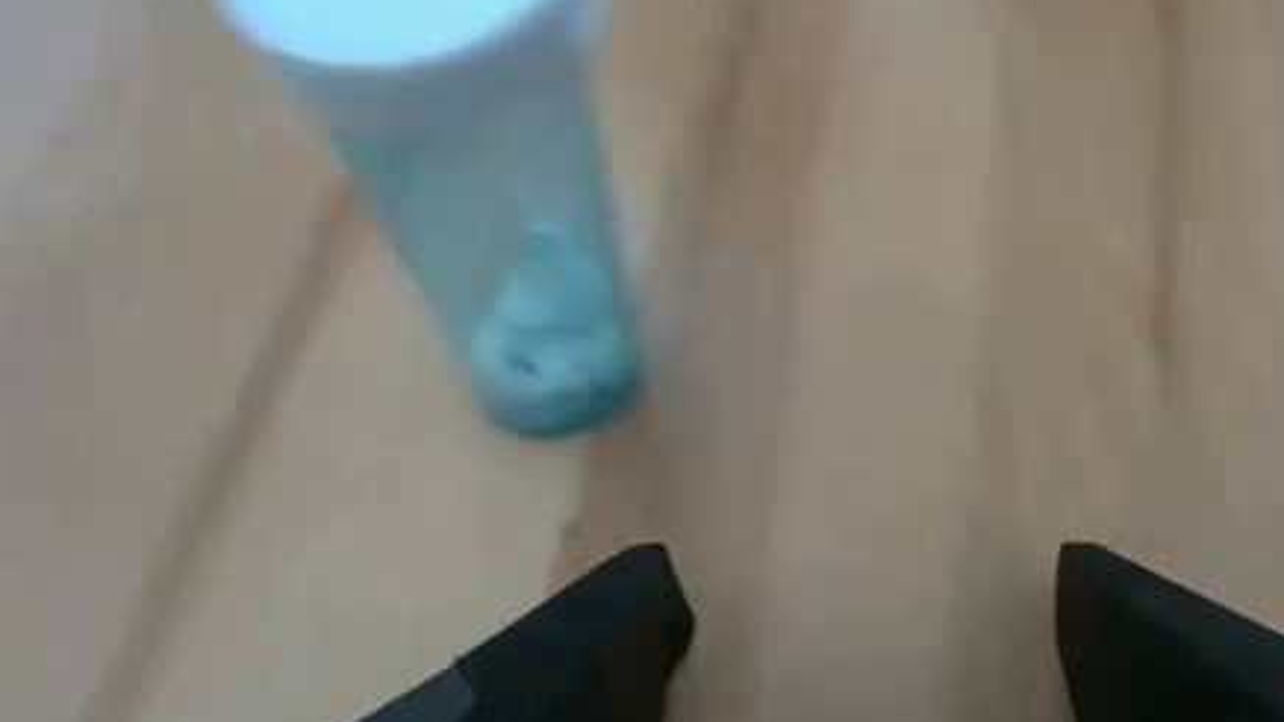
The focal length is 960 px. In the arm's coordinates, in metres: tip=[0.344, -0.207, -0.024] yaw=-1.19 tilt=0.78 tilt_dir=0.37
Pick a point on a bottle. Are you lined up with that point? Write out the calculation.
Bottle: pixel (466, 157)
Where the gripper would land if it went straight down: (849, 597)
Offset right in the picture ≈ -0.032 m
Offset up in the picture ≈ 0.020 m
Picture right, in the arm's axes = (cos(yaw), sin(yaw)) = (cos(-1.19), sin(-1.19)) = (0.372, -0.928)
Picture up, in the arm's axes = (-sin(yaw), cos(yaw)) = (0.928, 0.372)
Move = offset right × picture right + offset up × picture up = -0.032 × (0.372, -0.928) + 0.020 × (0.928, 0.372) = (0.007, 0.037) m
Target = tip + move = (0.344, -0.207) + (0.007, 0.037) = (0.351, -0.170) m
Distance to move = √(0.007² + 0.037²) = 0.038 m
Lined up (within 0.02 m)? 0.038 ≥ 0.02, so no
